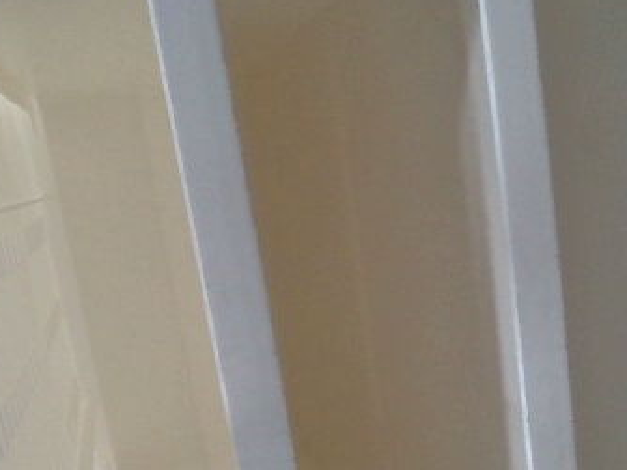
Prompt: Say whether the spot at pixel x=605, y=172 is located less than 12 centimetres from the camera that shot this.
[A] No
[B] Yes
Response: A

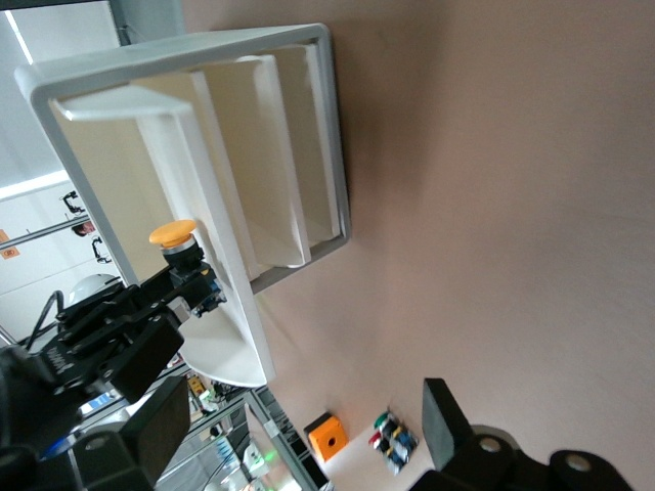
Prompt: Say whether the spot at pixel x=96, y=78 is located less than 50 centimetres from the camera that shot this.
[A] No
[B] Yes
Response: B

